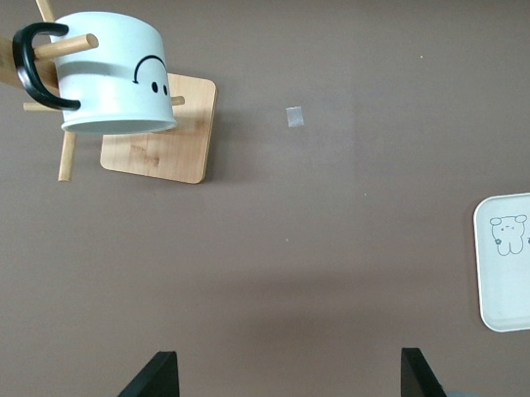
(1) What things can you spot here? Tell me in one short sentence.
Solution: There's a mug hanging on a wooden rack, part of a tray with a cartoon animal on it, and a small pale square on a brown surface.
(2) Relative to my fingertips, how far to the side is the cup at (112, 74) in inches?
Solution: left 5.9 inches
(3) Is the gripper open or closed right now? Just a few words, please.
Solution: It's open
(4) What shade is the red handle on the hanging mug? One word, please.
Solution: Black
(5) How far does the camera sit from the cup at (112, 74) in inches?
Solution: 11.7 inches
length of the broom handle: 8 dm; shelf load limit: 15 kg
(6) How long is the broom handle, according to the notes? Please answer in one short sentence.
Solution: The broom handle is 8 dm long.
